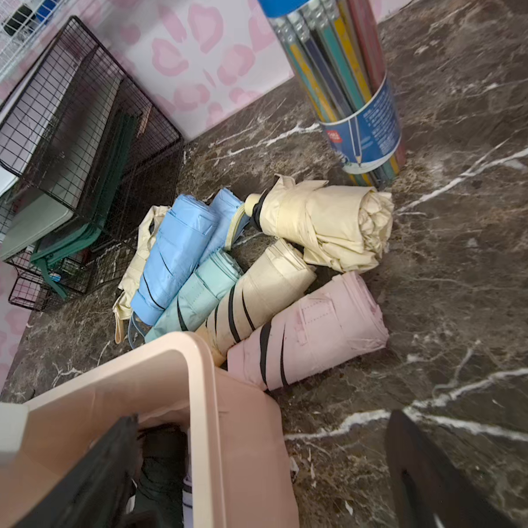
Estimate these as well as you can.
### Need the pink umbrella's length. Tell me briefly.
15.8 centimetres, roughly.

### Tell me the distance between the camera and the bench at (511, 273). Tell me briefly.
I'd say 23.0 centimetres.

